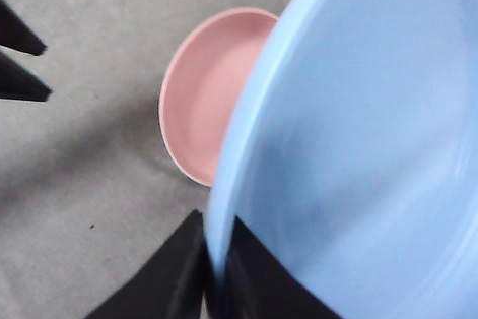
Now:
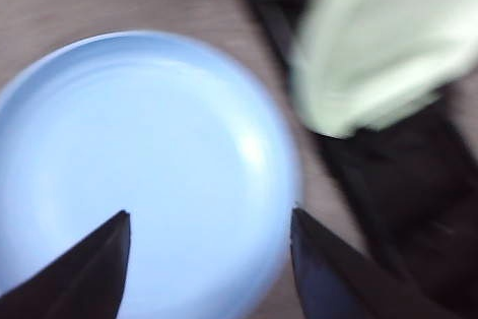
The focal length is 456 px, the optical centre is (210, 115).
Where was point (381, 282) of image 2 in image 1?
on the gripper
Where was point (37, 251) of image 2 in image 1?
out of view
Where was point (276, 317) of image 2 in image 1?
out of view
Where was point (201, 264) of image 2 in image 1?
out of view
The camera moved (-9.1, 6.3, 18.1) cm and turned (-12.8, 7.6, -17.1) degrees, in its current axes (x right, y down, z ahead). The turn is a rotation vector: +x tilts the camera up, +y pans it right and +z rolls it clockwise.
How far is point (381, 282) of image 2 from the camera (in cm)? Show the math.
In image 1: it moves with the camera, so can't triangulate
Depth by eye: about 8.3 cm
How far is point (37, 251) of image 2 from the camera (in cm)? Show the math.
In image 1: out of view, so can't triangulate
Depth by eye: about 26.8 cm
